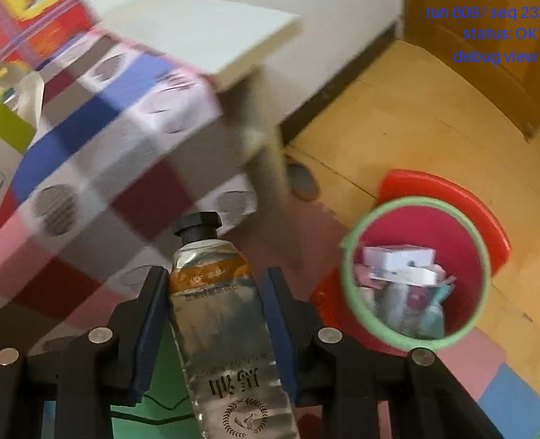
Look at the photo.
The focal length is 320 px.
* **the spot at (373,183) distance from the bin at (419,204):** 59 cm
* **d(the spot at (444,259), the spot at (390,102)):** 93 cm
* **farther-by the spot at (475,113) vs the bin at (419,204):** 62 cm
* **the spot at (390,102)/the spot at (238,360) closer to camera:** The spot at (238,360)
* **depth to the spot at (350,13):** 111 cm
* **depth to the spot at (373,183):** 107 cm
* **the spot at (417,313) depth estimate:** 48 cm
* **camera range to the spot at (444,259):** 49 cm
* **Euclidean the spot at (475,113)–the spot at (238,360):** 145 cm
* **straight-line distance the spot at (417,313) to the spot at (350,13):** 120 cm
